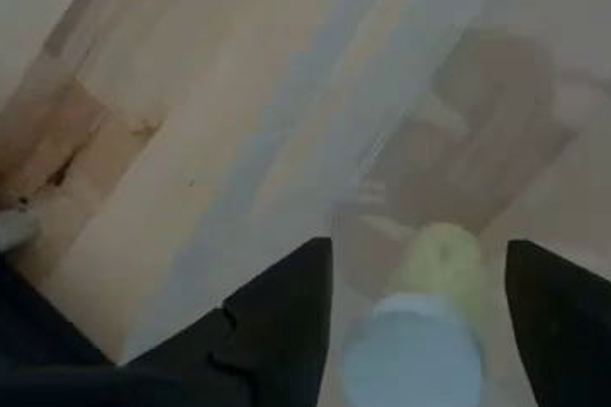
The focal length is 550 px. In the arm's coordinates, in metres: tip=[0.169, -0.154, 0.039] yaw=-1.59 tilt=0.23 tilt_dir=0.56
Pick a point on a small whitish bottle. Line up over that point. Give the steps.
Small whitish bottle: pixel (420, 328)
Going straight down, the gripper lands at: (426, 267)
Error right in the picture ≈ 0.000 m
Error up in the picture ≈ -0.005 m
Picture right, in the arm's axes = (cos(yaw), sin(yaw)) = (cos(-1.59), sin(-1.59)) = (-0.019, -1.000)
Picture up, in the arm's axes = (-sin(yaw), cos(yaw)) = (1.000, -0.019)
Move = error right × picture right + error up × picture up = 0.000 × (-0.019, -1.000) + (-0.005) × (1.000, -0.019) = (-0.005, 0.000) m
Target = tip + move = (0.169, -0.154) + (-0.005, 0.000) = (0.164, -0.154) m
Length of the move = √((-0.005)² + 0.000²) = 0.005 m
Lined up before the move (within 0.02 m)? 0.005 < 0.02, so yes
